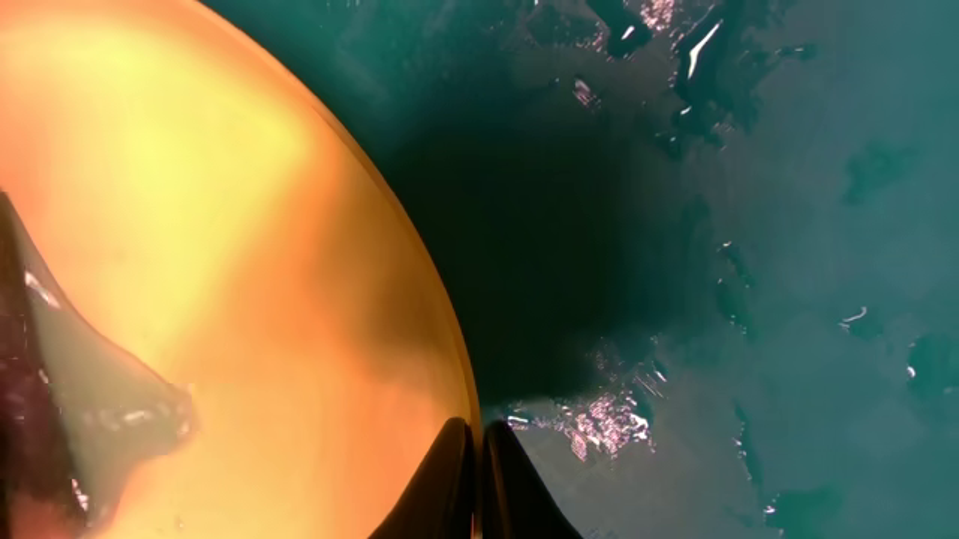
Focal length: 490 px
In this wrist-camera shot, is the plate at pixel column 225, row 225 to the right or the left of the tray at pixel column 749, row 300?
(A) right
(B) left
=> B
To steer the gripper toward the tray at pixel column 749, row 300, which vertical direction in the image is correct?
(A) up
(B) down
=> A
Is advancing the gripper 4.1 cm enough to take its fingertips past the plate at pixel column 225, row 225?
(A) Yes
(B) No
=> A
